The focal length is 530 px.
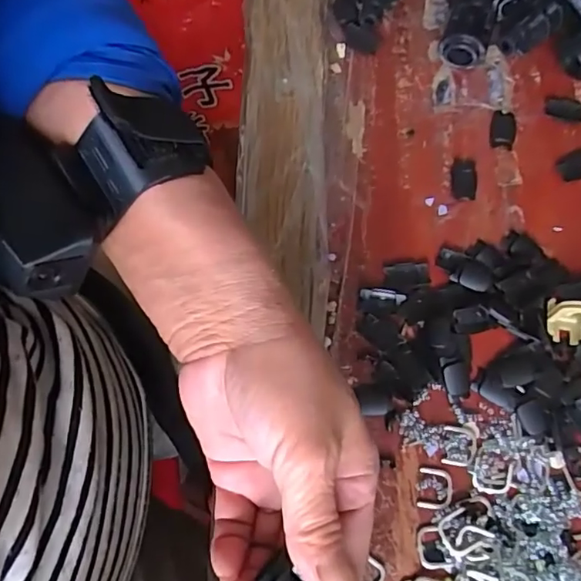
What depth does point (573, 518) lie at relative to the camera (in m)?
0.255

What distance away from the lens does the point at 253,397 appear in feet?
0.588

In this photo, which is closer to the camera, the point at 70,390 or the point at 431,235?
the point at 70,390

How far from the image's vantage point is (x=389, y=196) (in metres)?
0.302

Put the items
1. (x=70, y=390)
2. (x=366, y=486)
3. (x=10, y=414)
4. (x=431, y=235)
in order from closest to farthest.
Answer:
(x=366, y=486) → (x=10, y=414) → (x=70, y=390) → (x=431, y=235)

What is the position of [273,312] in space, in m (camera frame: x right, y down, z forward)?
(-0.006, 0.008, 0.189)

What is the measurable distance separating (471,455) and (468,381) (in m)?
0.036

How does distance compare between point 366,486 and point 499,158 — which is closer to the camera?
point 366,486

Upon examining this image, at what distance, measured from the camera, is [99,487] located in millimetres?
275

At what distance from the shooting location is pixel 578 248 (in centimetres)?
29.3

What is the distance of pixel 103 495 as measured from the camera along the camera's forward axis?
10.93 inches

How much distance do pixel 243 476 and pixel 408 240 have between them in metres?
0.155

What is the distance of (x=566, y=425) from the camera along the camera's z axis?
0.265m

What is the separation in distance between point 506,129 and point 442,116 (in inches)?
1.47

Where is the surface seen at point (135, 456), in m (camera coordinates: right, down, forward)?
(-0.091, 0.097, 0.311)

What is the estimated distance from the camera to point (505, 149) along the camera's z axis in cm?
30.6

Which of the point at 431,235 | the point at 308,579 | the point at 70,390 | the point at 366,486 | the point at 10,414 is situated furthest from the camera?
the point at 431,235

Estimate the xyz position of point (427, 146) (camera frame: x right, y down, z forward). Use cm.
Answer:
(7.9, -8.4, 30.8)

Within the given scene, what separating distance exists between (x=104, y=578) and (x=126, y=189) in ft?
0.690

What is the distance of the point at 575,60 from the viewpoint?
0.306m

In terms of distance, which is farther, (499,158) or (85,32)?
(499,158)

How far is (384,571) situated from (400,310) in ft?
0.418

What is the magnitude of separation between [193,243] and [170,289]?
0.019m
